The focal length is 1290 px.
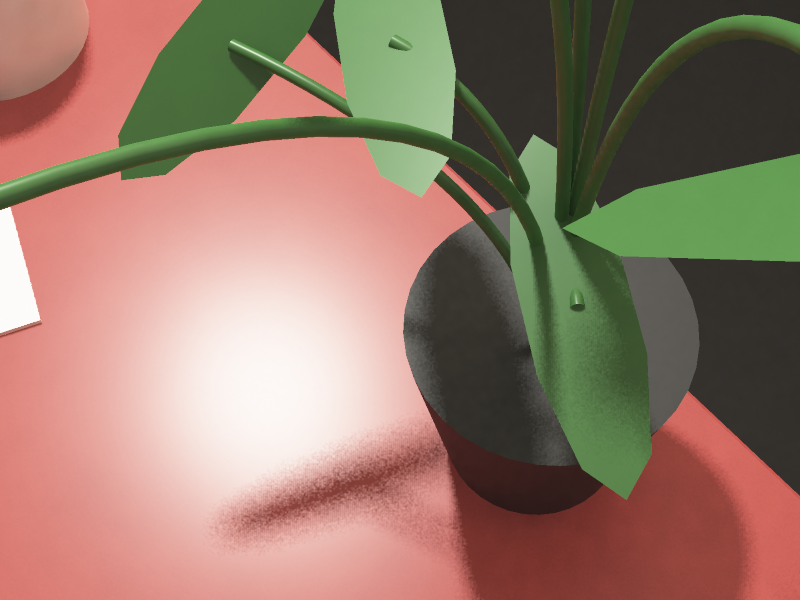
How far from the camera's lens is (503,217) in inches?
17.06

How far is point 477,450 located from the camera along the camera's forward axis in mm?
402

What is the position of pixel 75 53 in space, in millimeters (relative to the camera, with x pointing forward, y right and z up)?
(576, -144, 110)

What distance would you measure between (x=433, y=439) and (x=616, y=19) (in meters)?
0.23

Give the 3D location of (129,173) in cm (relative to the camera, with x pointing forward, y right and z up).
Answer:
(38.8, -8.1, 3.8)

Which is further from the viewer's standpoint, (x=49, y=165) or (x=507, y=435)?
(x=49, y=165)

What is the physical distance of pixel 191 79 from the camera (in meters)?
0.38

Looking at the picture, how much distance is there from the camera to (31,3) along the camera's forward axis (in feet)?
1.75

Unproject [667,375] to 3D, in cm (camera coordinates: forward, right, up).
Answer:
(40.4, 8.4, -2.4)

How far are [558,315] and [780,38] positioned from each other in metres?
0.15

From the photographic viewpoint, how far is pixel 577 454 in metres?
0.33

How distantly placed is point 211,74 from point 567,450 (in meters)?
0.15

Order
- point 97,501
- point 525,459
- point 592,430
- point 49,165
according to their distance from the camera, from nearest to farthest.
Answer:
1. point 592,430
2. point 525,459
3. point 97,501
4. point 49,165

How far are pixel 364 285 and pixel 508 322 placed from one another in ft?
0.38

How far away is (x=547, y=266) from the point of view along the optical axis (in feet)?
1.15

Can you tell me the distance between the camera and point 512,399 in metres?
0.40

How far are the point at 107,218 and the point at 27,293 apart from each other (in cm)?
4.6

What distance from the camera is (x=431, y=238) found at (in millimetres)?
529

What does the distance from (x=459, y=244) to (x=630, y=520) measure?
124 millimetres

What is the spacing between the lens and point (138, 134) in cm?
38.5

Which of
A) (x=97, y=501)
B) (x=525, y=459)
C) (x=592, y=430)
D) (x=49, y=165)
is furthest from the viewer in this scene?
(x=49, y=165)

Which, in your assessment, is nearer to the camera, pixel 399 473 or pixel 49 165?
pixel 399 473
